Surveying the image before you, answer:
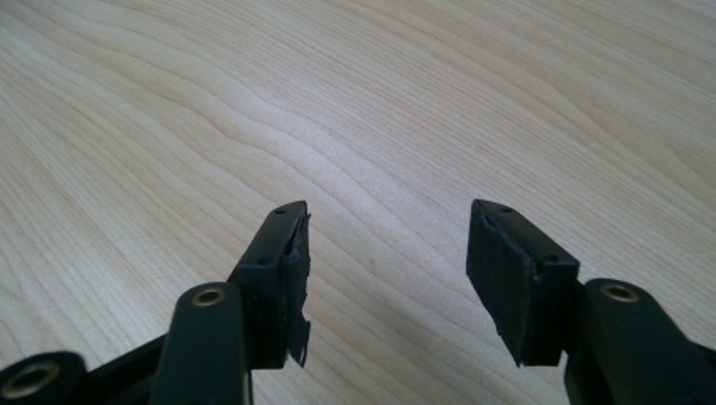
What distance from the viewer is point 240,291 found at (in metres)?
0.07

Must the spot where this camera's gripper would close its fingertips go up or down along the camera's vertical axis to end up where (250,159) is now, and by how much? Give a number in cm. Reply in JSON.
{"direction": "up", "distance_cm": 2.7}

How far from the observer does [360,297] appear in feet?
0.48

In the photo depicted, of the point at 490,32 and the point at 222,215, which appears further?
the point at 490,32

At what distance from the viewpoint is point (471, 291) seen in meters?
0.15

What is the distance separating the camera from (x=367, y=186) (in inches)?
6.63

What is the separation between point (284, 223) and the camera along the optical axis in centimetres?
9.0

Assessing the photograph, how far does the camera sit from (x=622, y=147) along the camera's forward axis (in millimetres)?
175

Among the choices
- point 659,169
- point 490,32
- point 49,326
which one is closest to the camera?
point 49,326

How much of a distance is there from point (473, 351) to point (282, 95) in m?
0.15

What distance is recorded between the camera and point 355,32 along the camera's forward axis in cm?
21.1

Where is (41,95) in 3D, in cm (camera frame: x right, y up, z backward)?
(-16.8, 5.7, -19.4)

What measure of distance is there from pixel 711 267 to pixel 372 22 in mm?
201

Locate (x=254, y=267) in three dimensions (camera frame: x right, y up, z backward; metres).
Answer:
(-0.020, -0.012, -0.070)

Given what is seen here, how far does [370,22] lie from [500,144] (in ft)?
0.34

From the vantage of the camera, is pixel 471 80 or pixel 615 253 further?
pixel 471 80

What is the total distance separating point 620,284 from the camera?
68 mm

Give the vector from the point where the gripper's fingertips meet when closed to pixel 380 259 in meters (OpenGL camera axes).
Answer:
(0.001, -0.017, -0.041)

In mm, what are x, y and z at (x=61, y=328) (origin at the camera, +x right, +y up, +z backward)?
(-116, -50, -143)

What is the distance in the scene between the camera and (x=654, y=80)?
0.19 m

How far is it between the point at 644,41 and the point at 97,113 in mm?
299

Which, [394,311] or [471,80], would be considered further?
[471,80]

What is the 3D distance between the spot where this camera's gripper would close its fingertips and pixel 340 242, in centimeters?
4.8

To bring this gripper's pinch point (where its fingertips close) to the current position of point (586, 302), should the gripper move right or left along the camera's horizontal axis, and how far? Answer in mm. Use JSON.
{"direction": "right", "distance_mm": 32}

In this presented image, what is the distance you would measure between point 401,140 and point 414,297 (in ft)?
0.25

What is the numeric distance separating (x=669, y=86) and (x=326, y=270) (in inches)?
7.89

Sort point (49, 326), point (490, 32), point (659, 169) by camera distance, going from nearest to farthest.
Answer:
point (49, 326) < point (659, 169) < point (490, 32)
